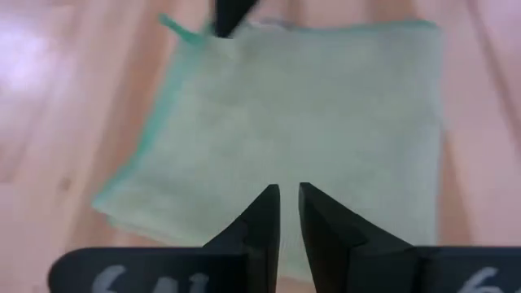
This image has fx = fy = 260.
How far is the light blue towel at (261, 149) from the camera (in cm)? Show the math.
Real size ~ 20.7 cm
Endpoints: (138, 149), (440, 150)
Size in pixels = sqrt((440 - 138)**2 + (150 - 149)**2) = 302 px
Depth = focal length * real size / size in pixels = 260 * 20.7 / 302 = 17.8 cm
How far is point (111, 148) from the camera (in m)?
0.205
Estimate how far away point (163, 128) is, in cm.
20.4
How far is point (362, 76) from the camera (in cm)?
19.0
